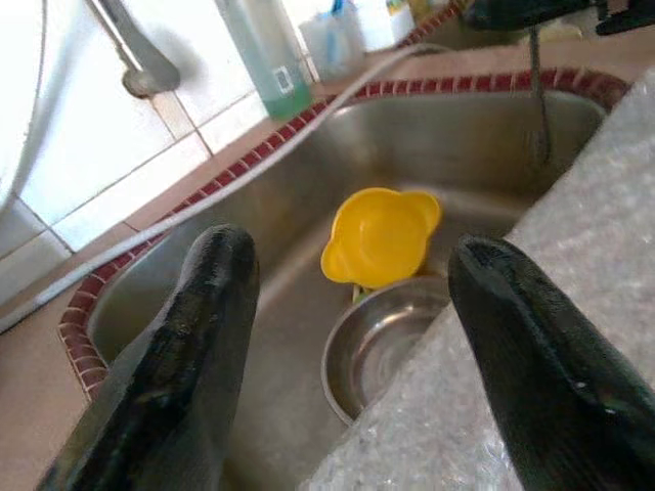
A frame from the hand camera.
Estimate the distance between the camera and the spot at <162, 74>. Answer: 39.4 centimeters.
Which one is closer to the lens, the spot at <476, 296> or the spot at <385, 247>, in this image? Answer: The spot at <476, 296>.
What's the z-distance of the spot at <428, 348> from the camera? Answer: 15.7 centimeters.
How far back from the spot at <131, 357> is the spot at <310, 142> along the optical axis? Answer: 43.1 centimeters.
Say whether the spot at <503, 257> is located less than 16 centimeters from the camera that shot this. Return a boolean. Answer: True
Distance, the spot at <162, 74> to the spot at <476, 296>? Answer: 40.2 centimeters.
